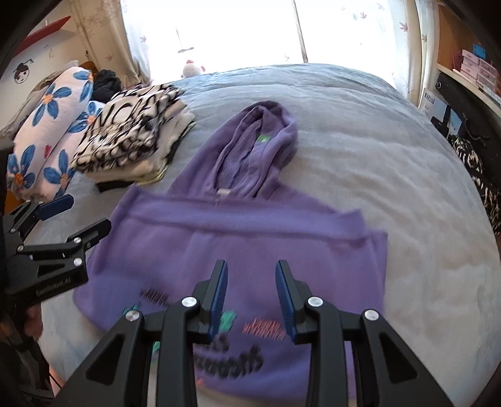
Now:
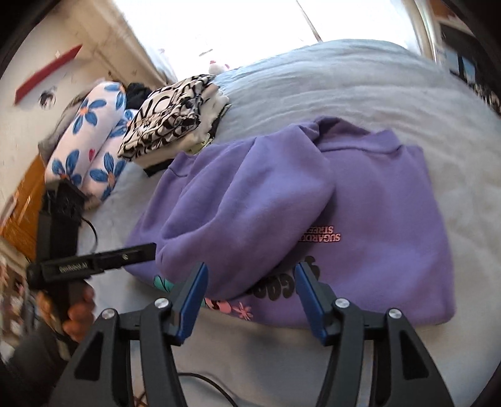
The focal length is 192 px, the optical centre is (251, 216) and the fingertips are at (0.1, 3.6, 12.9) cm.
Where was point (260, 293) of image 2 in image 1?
[211, 371]
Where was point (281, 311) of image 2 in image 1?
[230, 385]
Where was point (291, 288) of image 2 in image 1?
[238, 370]
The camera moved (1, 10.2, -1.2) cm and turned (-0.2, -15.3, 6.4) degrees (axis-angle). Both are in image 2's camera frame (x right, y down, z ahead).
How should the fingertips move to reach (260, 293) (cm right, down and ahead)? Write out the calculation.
Match in image 1: (211, 371)
Lens distortion: too large to triangulate
Depth by eye ~ 17.8 cm
Right of the camera ~ 0.8 cm
Down from the camera ~ 7.6 cm
Offset = (right, down, depth) - fingertips = (0.8, 7.6, 17.8) - (0.1, 3.6, 12.9) = (0.7, 4.0, 4.9) cm
Is that point where the fingertips would close? no
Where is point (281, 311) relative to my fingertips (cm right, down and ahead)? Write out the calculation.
Match in image 1: (230, 385)
Lens distortion: too large to triangulate
Depth by eye ~ 16.1 cm
Right of the camera ~ 2.7 cm
Down from the camera ~ 8.8 cm
Offset = (right, down, depth) - fingertips = (2.7, 8.8, 16.1) - (0.1, 3.6, 12.9) = (2.6, 5.2, 3.2) cm
Is that point where the fingertips would close? no
